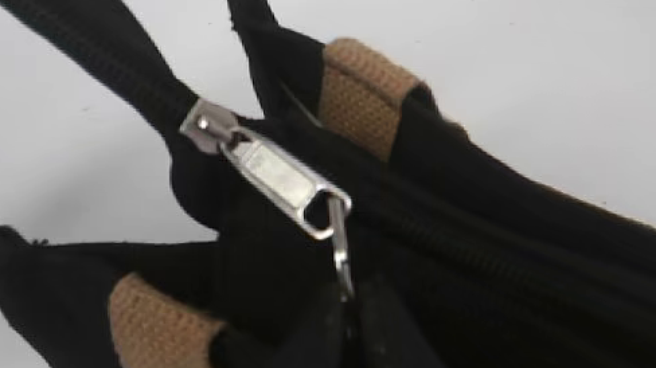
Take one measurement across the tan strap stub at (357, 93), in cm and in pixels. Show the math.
True span ≈ 2.6 cm
Edges: (323, 74), (399, 118)
Span in the image = sqrt((399 - 323)^2 + (118 - 74)^2) = 88 px
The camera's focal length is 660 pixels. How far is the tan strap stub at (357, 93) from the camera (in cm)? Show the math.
Depth = focal length * true span / span in the image = 660 * 2.6 / 88 = 19.5 cm
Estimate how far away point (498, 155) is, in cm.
35.0
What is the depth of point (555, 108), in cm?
36.0
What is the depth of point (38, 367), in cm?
32.7
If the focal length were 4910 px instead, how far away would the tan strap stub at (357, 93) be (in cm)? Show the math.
Depth = focal length * true span / span in the image = 4910 * 2.6 / 88 = 145.1 cm
